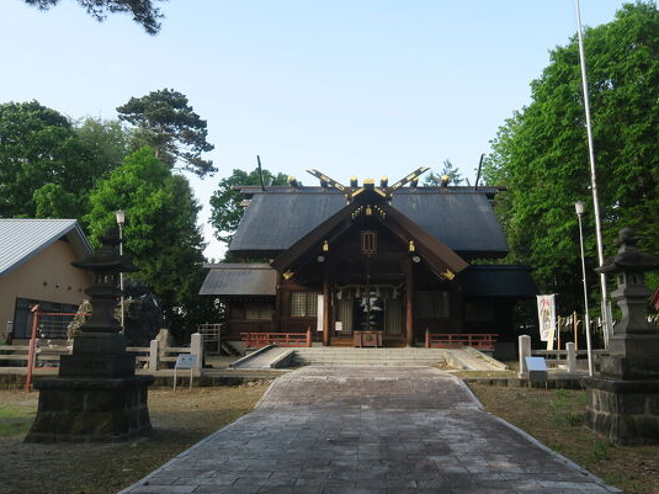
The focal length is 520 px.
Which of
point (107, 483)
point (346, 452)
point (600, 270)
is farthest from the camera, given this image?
point (600, 270)

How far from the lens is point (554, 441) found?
781 cm

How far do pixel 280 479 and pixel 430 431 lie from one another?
3585 millimetres

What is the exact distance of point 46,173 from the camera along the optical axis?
120 ft

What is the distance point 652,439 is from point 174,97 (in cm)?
4730

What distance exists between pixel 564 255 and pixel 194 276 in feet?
70.9

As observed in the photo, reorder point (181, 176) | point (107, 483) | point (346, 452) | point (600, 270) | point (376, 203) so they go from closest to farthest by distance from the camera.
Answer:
point (107, 483) < point (346, 452) < point (600, 270) < point (376, 203) < point (181, 176)

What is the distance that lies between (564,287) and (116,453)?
26.8 m

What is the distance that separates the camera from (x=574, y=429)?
8.74m

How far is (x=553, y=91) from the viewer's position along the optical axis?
25127mm

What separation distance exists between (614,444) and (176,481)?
20.1ft

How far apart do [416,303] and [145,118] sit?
3413cm

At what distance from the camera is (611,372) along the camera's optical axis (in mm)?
8278

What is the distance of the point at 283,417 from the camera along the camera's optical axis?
10068 millimetres

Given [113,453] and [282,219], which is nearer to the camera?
[113,453]

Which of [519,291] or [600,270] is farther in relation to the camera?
[519,291]

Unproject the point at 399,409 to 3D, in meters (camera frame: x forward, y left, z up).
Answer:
(10.89, -1.48, -3.40)

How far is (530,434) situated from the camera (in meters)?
8.43

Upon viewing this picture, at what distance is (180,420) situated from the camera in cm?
1010

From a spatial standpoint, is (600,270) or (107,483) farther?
(600,270)

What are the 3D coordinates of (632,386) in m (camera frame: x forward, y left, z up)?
(7.64, -4.55, -2.09)

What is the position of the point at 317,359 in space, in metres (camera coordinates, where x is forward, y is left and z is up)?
(20.13, 0.46, -4.31)

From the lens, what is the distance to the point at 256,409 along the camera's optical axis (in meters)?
11.0
